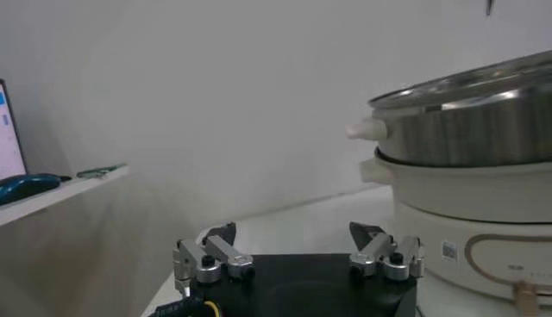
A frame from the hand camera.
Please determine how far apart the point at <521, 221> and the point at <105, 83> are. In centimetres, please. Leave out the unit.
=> 81.4
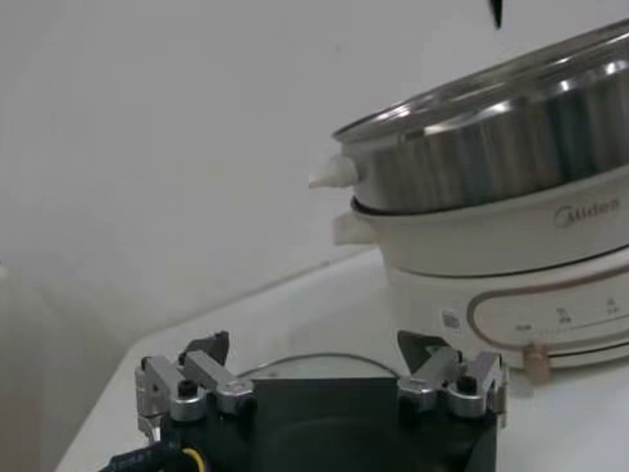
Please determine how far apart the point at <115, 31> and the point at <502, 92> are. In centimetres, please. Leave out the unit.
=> 59.3
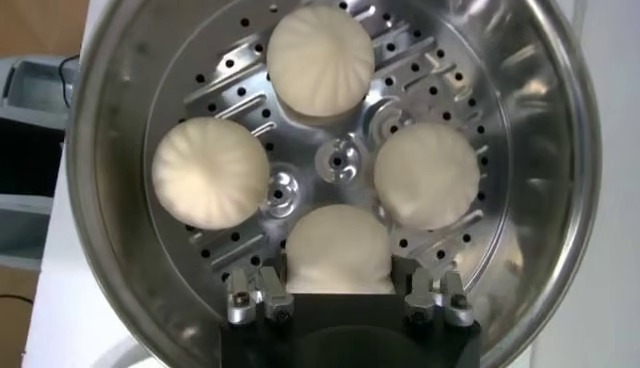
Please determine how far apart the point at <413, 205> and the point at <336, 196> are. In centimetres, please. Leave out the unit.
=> 5.9
